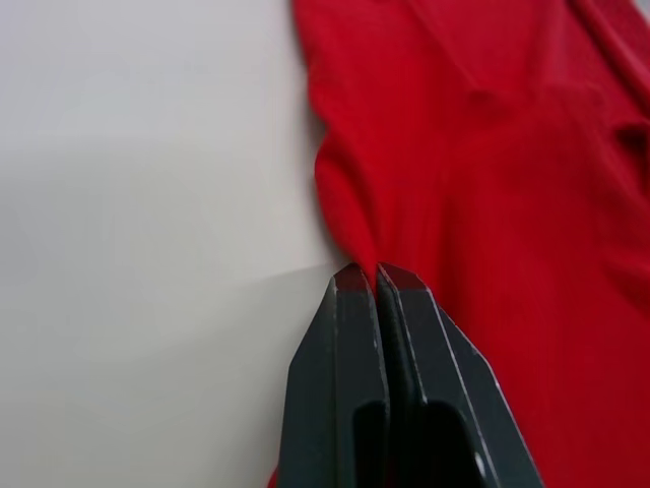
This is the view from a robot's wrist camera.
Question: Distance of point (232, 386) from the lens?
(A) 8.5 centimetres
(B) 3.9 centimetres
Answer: (A)

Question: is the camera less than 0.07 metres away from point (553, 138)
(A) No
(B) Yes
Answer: (A)

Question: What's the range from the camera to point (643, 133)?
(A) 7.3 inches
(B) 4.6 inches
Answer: (A)

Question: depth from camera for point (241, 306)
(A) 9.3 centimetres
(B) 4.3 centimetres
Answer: (A)

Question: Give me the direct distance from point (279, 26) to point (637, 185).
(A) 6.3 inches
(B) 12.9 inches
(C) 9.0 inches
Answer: (A)

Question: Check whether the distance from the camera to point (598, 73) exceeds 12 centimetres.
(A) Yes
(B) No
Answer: (A)

